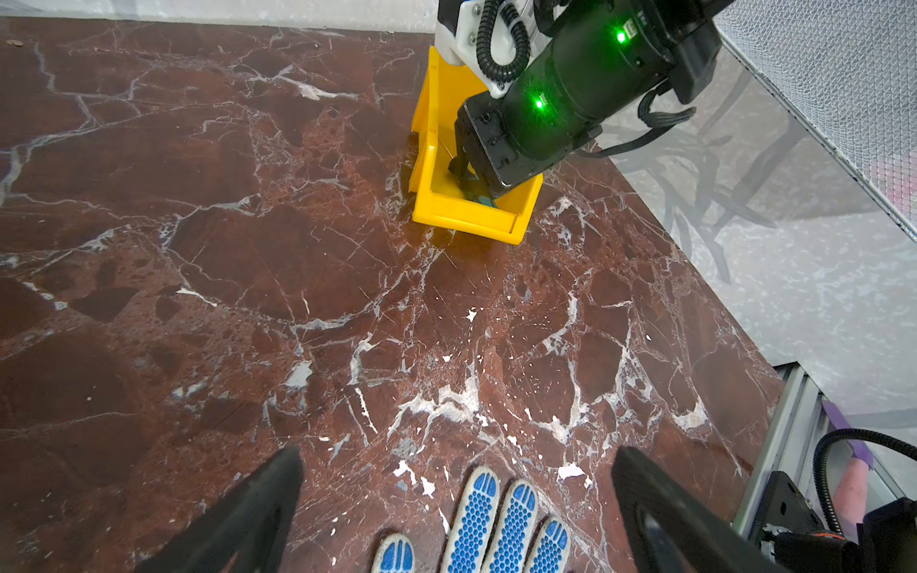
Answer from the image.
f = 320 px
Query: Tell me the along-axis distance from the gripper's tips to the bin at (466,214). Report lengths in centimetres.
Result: roughly 24.1cm
